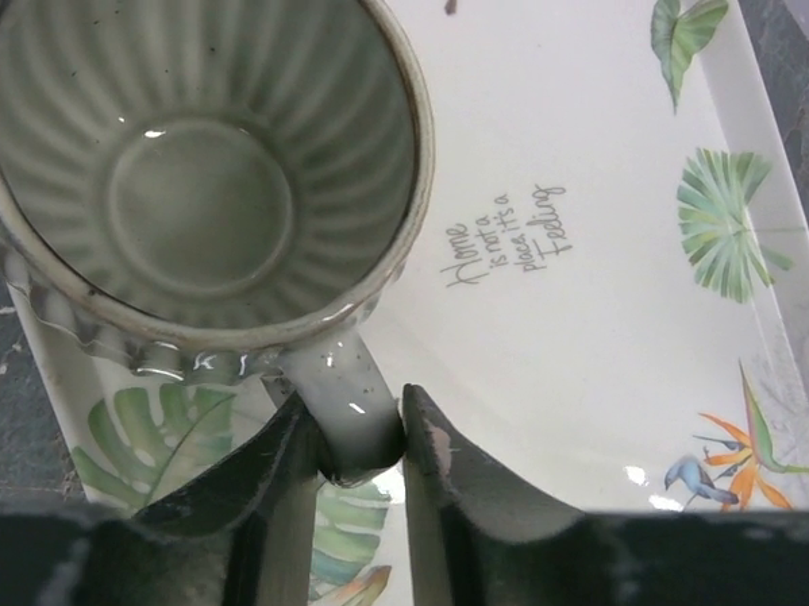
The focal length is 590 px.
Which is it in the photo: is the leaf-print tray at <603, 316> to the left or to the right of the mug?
right

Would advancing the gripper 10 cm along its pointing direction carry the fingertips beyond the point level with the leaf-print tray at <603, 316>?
yes

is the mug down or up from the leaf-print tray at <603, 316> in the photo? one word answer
up

